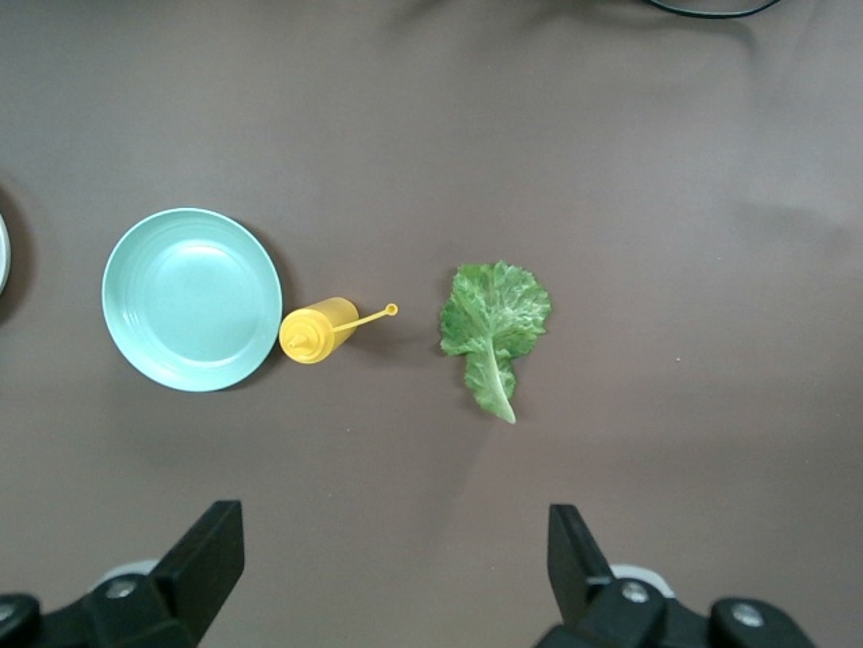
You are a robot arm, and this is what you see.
### What's the actual width across the mint green plate at <190, 282>?
Maybe 0.195m.

### between the mint green plate at <190, 282> and the yellow squeeze bottle which is further from camera
The mint green plate.

### From the camera, how far is the lettuce?
That's 0.564m.

